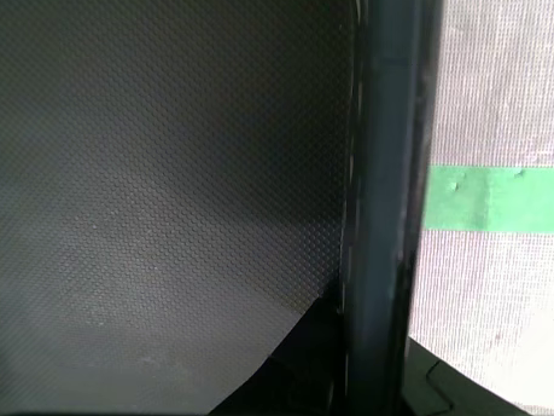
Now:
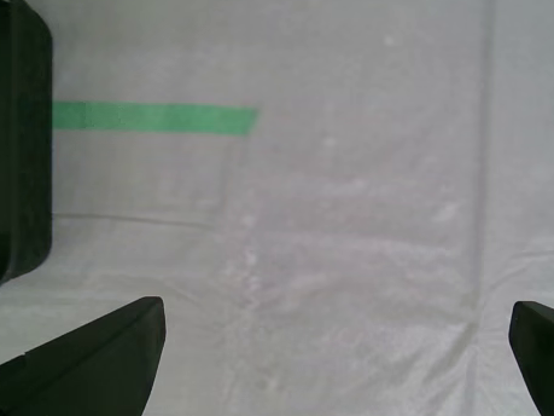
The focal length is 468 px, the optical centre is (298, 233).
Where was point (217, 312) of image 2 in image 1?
out of view
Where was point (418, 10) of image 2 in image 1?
out of view
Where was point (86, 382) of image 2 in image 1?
on the gripper
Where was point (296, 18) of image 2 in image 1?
out of view
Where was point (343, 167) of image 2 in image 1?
out of view
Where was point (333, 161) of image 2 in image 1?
out of view
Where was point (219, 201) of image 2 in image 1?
out of view
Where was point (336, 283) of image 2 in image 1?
out of view
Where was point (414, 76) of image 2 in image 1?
out of view
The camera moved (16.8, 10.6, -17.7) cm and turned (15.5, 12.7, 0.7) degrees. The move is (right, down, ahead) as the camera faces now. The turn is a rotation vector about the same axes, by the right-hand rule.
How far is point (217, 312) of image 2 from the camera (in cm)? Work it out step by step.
Same point in image 1: out of view, so can't triangulate
Depth by eye ≈ 32.7 cm
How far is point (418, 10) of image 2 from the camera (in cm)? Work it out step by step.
Same point in image 1: out of view, so can't triangulate
Depth by eye ≈ 32.3 cm
